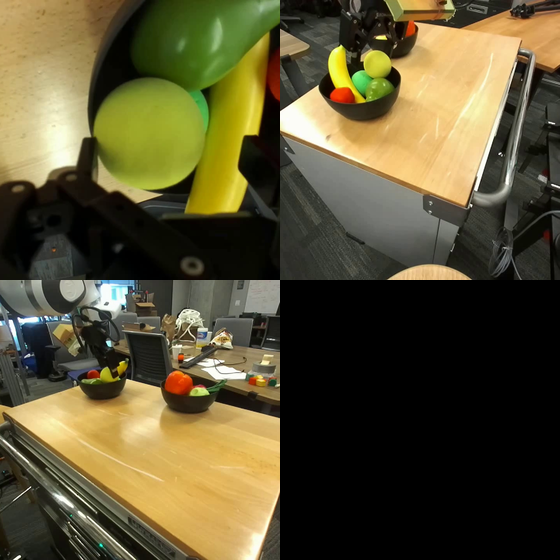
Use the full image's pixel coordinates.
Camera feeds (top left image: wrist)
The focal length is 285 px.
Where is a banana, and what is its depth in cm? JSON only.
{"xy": [217, 187], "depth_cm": 20.6}
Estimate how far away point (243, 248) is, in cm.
8.2
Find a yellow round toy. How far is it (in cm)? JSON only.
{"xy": [150, 132], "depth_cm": 14.7}
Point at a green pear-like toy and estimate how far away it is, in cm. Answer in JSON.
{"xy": [190, 42], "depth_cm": 15.1}
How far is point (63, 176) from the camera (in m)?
0.12
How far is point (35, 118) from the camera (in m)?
0.23
